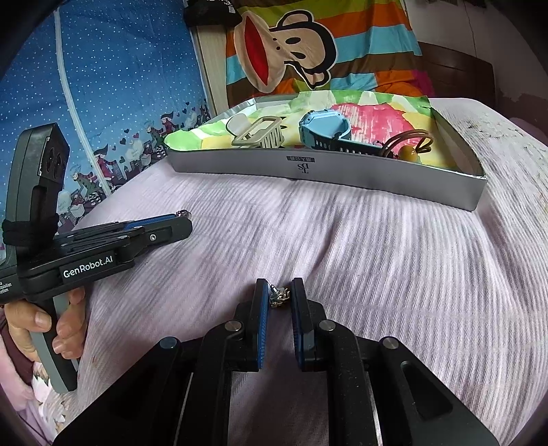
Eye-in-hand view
the surface at (x=158, y=309) z distance from camera (cm):
10.7
extra camera distance the surface at (x=238, y=207) compared to the surface at (x=310, y=249) (cm):
3.9
viewer distance to the surface at (x=266, y=239) (cm):
13.5
the surface at (x=158, y=309) to the surface at (x=266, y=239) dist (cm):
8.2
direct distance the surface at (x=238, y=207)–the surface at (x=318, y=232) (cm):
6.7
